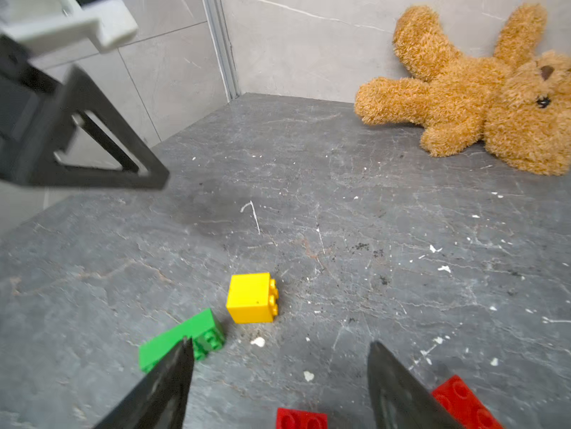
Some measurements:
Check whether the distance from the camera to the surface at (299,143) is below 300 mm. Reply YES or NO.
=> NO
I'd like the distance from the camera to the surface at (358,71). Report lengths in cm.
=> 53.5 cm
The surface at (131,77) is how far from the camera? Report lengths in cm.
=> 56.4 cm
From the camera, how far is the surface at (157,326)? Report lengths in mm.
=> 233 mm
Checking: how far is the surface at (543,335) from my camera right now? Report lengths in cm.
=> 19.3 cm
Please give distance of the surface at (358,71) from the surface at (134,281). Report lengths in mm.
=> 560 mm
